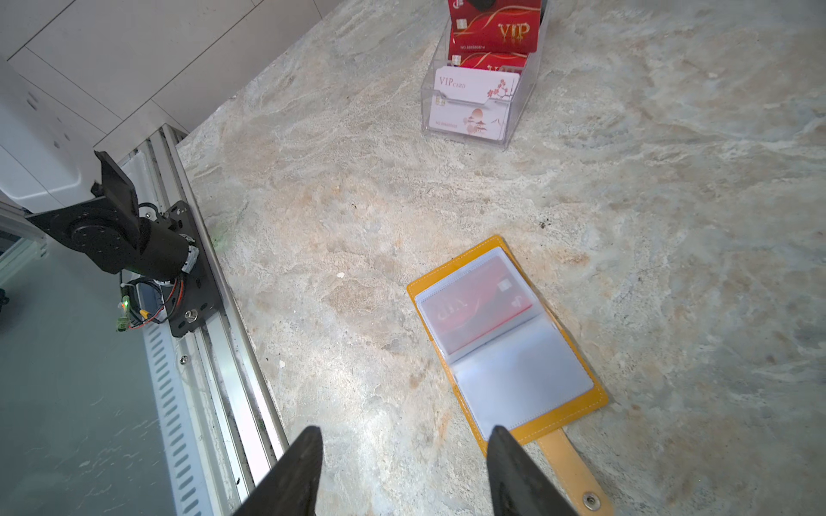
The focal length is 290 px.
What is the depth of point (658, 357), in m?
0.226
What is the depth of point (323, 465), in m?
0.273
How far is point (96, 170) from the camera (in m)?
0.279
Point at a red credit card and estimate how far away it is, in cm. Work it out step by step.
Position in the image: (486, 298)
Edges: (430, 330), (520, 278)
Size in the image = √((520 − 430)² + (330 − 278)²) = 104 px
Physical size ≈ 9.3 cm
Distance = focal length × physical size / size in the image = 290 × 9.3 / 104 = 25.9 cm
